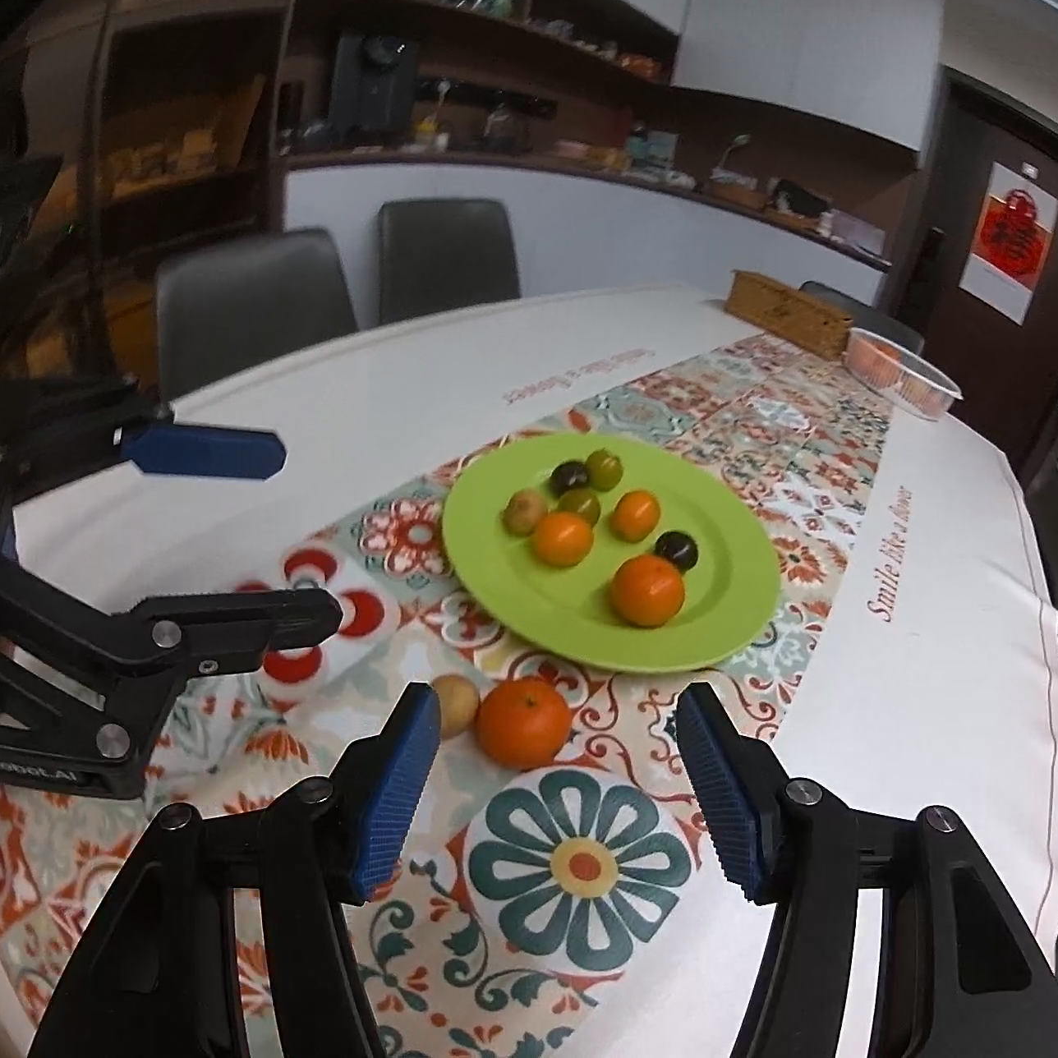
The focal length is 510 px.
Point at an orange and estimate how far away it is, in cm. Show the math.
Pixel: (521, 726)
Edge pixels: (487, 696), (558, 750)
Size in pixels = sqrt((558 - 487)^2 + (750 - 696)^2) = 89 px
Physical size ≈ 3.9 cm
Depth = focal length * physical size / size in pixels = 510 * 3.9 / 89 = 22.3 cm
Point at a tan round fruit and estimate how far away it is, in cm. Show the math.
Pixel: (457, 692)
Edge pixels: (453, 674), (463, 730)
Size in pixels = sqrt((463 - 453)^2 + (730 - 674)^2) = 57 px
Physical size ≈ 2.5 cm
Depth = focal length * physical size / size in pixels = 510 * 2.5 / 57 = 22.4 cm
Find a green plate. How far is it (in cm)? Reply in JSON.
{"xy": [562, 611], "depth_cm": 27.3}
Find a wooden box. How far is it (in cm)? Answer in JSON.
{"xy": [758, 299], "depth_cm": 88.2}
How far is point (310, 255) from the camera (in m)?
0.74
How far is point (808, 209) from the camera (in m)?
1.51
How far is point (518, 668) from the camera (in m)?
0.26
